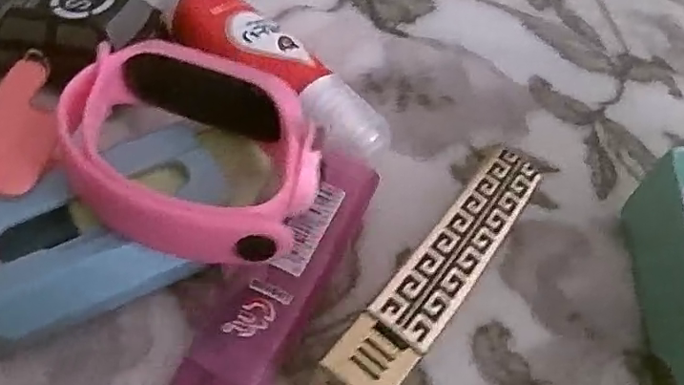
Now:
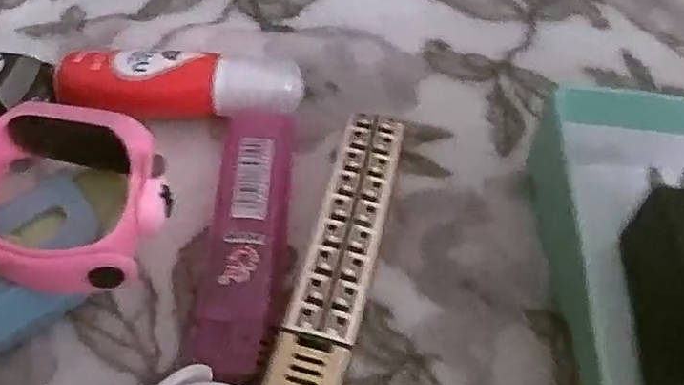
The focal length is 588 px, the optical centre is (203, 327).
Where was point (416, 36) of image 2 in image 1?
[523, 69]
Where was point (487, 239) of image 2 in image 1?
[592, 275]
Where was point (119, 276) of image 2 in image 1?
[272, 248]
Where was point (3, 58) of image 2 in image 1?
out of view
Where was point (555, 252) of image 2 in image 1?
[653, 297]
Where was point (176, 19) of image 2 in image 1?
out of view
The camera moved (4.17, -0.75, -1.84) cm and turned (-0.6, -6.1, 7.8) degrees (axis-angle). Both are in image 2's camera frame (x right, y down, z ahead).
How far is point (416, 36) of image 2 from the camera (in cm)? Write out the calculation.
Match in image 1: (523, 69)
Lens distortion: too large to triangulate
Depth: about 17.1 cm
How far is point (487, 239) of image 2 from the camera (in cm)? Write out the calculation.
Match in image 1: (592, 275)
Lens distortion: too large to triangulate
Depth: about 14.2 cm
